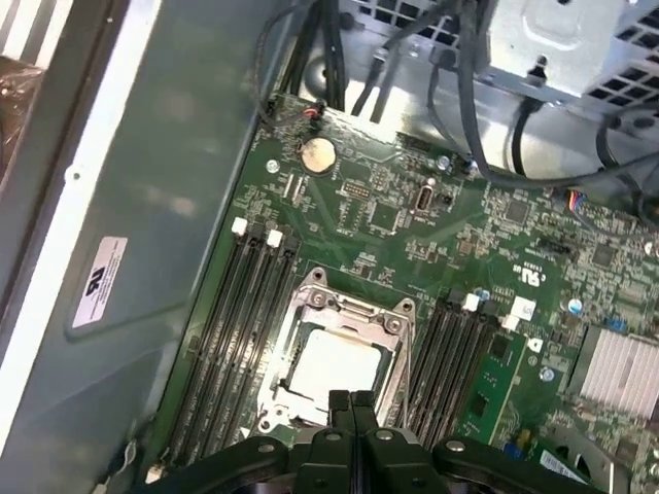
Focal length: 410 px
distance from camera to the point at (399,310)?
9.4 inches

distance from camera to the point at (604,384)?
9.1 inches

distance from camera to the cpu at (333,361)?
9.2 inches

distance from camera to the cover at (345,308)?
9.3 inches

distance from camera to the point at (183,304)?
8.9 inches

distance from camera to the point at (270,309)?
9.4 inches

